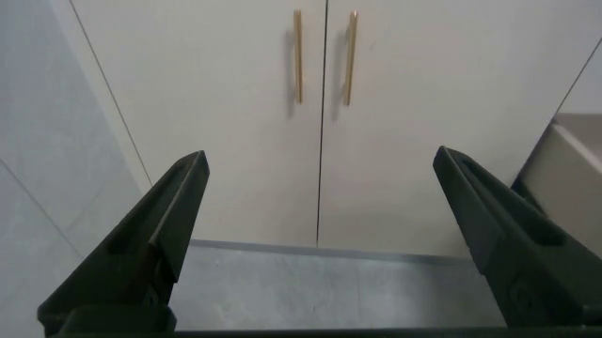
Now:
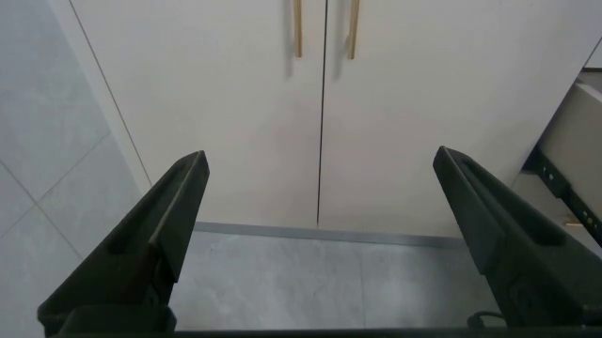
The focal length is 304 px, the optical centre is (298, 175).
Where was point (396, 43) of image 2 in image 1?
[388, 90]
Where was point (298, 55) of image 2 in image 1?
[299, 99]
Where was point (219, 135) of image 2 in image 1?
[226, 165]
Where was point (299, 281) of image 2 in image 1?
[300, 296]
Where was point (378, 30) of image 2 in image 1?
[372, 79]
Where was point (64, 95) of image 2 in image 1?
[84, 133]
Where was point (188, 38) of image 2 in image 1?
[198, 83]
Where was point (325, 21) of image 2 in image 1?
[324, 71]
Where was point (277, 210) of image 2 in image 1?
[279, 231]
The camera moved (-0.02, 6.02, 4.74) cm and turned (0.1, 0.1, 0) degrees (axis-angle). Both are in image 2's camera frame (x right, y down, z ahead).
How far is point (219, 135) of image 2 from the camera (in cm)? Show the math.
Match in image 1: (226, 165)
Lens distortion: small
With the camera's turn undone = (226, 165) rotated by (-0.1, -0.1, 0) degrees = (225, 166)
Parallax in y = 166 − 135 = 31 px
Pixels from centre = 166 − 175 = -9 px
Depth = (focal length × move down − pixels from centre × move ahead) ÷ parallax = (304 × 6.02 − (-9) × 4.74) ÷ 31 = (1830.08 − (-42.66)) ÷ 31 = 1872.74 ÷ 31 = 60.4 cm
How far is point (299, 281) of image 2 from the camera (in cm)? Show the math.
Match in image 1: (300, 296)
Lens distortion: small
With the camera's turn undone = (300, 296) rotated by (-0.1, -0.1, 0) degrees = (299, 297)
Parallax in y = 297 − 281 = 16 px
Pixels from centre = 297 − 175 = 122 px
Depth = (focal length × move down − pixels from centre × move ahead) ÷ parallax = (304 × 6.02 − 122 × 4.74) ÷ 16 = (1830.08 − 578.28) ÷ 16 = 1251.8 ÷ 16 = 78.2 cm
